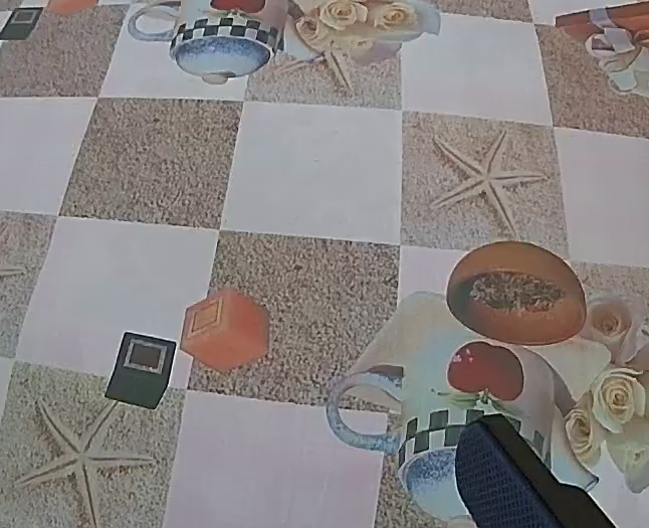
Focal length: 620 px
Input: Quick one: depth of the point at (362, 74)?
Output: roughly 26.1 cm
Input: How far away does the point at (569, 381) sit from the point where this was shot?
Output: roughly 20.3 cm
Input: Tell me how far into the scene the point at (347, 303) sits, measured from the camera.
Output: roughly 21.7 cm
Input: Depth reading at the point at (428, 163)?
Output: roughly 24.2 cm
